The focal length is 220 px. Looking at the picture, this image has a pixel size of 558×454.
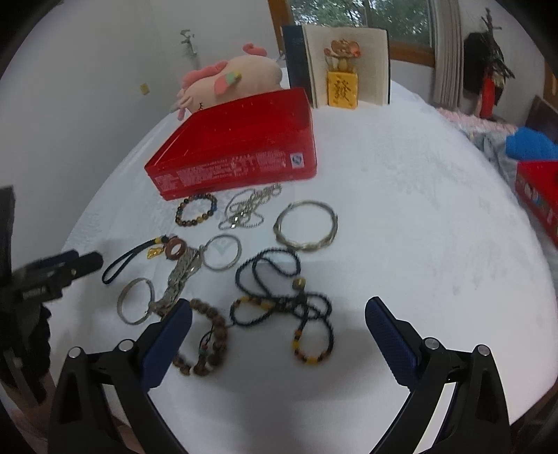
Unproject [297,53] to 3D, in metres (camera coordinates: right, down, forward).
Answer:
(0.043, -0.417, 0.351)

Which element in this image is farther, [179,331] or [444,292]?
[444,292]

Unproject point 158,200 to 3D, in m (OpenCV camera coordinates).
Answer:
(-0.203, -0.063, 0.318)

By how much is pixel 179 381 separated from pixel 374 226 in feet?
0.783

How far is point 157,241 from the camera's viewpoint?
9.92 inches

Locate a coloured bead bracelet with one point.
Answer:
(196,210)

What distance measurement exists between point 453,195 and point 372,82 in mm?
357

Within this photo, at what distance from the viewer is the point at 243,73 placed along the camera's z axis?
42.0cm

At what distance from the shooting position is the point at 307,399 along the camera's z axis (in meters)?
0.122

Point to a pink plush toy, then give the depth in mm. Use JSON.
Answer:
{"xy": [230, 80], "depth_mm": 411}

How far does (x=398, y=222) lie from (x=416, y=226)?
0.022 meters

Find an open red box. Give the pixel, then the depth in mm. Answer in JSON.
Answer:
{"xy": [244, 147], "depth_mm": 234}

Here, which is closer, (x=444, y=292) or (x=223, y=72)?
(x=444, y=292)

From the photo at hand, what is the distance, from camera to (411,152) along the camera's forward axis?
0.270 m

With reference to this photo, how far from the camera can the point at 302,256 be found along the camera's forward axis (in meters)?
0.200

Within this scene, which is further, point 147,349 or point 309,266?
point 309,266

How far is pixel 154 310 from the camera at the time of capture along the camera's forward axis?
0.192m

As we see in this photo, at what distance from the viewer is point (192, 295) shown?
19.8cm

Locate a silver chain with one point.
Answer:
[248,208]

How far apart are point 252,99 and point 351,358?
1.508ft

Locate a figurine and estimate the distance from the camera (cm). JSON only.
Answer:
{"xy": [344, 80], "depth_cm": 36.7}

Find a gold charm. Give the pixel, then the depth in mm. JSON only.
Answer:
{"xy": [155, 253], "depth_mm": 245}

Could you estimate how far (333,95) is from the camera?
407mm
